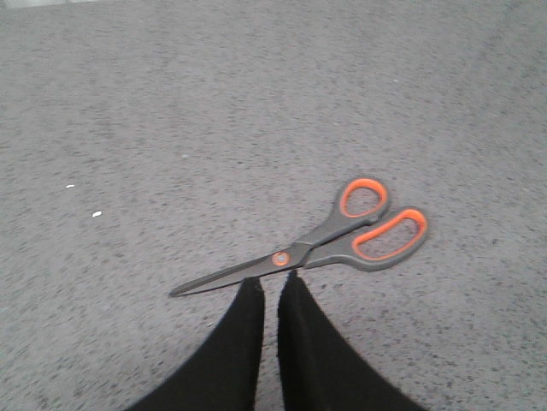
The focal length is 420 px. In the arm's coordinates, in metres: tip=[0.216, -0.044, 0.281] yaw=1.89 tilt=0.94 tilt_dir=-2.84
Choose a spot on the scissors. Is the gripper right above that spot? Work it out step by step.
Scissors: pixel (326, 246)
Where the gripper would land: (256, 397)
Gap right in the image ≈ 0.048 m
Gap up in the image ≈ 0.101 m
Image right, in the arm's axes = (cos(yaw), sin(yaw)) = (cos(1.89), sin(1.89)) = (-0.314, 0.949)
Image up, in the arm's axes = (-sin(yaw), cos(yaw)) = (-0.949, -0.314)
Move = gap right × image right + gap up × image up = 0.048 × (-0.314, 0.949) + 0.101 × (-0.949, -0.314) = (-0.111, 0.014) m
Goal = tip + move = (0.216, -0.044) + (-0.111, 0.014) = (0.105, -0.030) m
Distance to move = √((-0.111)² + 0.014²) = 0.112 m
Lined up (within 0.02 m)? 0.112 ≥ 0.02, so no
